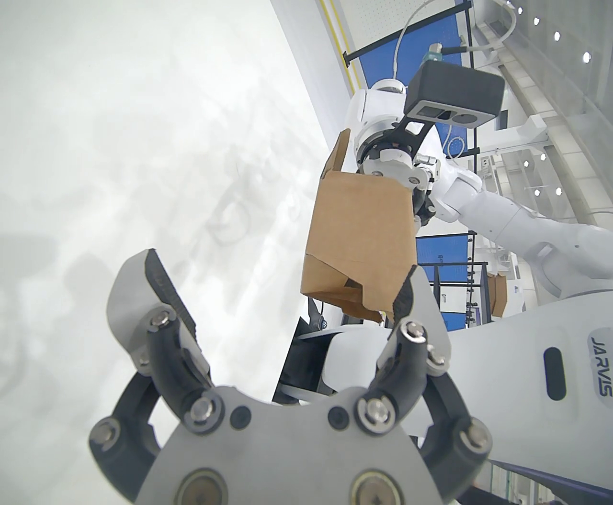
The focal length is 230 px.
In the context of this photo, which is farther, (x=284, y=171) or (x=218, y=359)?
(x=284, y=171)

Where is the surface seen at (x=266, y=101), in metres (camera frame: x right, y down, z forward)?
(-0.050, -0.285, 0.413)

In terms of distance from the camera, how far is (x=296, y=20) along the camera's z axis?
5.498 feet

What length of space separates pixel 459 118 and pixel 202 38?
1.132 feet

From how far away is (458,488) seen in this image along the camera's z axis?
4.9 centimetres

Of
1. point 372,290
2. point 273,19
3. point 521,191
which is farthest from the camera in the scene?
point 521,191

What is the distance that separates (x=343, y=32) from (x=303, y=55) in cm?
101.4

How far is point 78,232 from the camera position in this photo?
19.1cm

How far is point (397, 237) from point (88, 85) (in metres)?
0.30

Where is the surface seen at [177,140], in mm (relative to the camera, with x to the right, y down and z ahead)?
(-140, -140, 272)

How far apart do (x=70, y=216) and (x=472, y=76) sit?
1.112ft

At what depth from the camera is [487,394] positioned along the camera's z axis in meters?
0.33

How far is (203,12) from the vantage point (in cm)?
29.9

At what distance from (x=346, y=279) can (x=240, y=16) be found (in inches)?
18.66

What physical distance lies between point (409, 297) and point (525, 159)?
6131 mm

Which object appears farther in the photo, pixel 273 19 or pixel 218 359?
pixel 273 19

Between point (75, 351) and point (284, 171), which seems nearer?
point (75, 351)

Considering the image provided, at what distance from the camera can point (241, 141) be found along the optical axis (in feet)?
1.18

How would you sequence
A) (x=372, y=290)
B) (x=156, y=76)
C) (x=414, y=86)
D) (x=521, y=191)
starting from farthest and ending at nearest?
(x=521, y=191)
(x=156, y=76)
(x=414, y=86)
(x=372, y=290)

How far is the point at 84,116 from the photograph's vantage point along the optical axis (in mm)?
193

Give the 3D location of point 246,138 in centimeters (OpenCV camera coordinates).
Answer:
(-7.6, -19.2, 37.1)

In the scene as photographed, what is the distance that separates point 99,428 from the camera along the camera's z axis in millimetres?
60

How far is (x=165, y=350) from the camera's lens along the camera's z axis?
0.225ft
